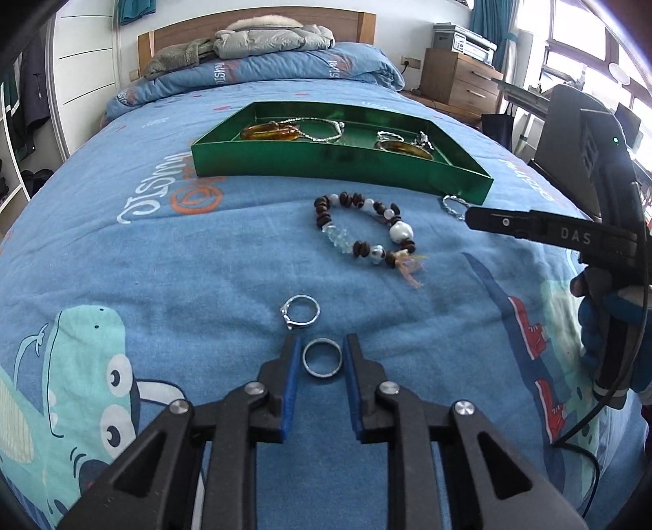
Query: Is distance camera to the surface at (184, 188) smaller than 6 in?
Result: Nope
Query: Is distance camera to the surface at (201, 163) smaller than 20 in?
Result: Yep
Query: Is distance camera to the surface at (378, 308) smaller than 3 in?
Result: Nope
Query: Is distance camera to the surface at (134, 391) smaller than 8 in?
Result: Yep
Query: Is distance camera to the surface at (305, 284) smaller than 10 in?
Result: Yep
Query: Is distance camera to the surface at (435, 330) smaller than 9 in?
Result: Yep
